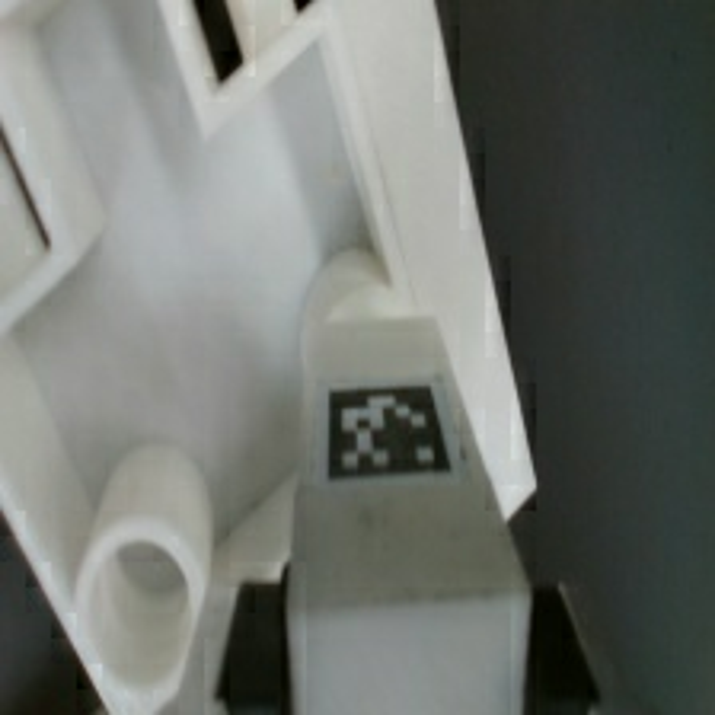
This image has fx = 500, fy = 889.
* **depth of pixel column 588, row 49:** 16 cm
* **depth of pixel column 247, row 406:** 15 cm
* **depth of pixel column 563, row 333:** 17 cm
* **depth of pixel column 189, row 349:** 15 cm
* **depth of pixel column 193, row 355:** 15 cm
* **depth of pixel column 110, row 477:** 15 cm
